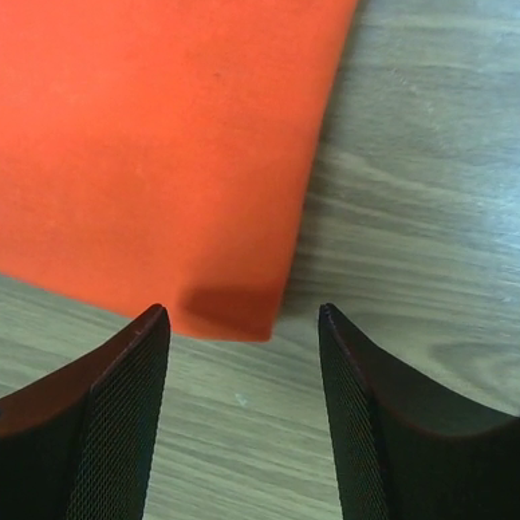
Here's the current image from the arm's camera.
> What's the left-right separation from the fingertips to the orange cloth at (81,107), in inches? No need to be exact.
Left: 2in.
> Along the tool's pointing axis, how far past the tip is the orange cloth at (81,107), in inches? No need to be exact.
Around 2in.
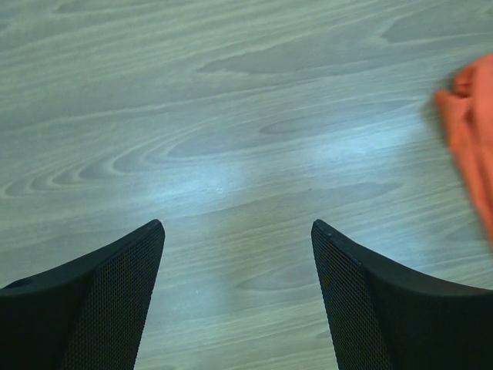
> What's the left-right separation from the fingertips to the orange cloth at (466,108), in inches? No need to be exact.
Right: 9in.
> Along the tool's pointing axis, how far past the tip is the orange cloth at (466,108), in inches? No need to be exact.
Around 6in.
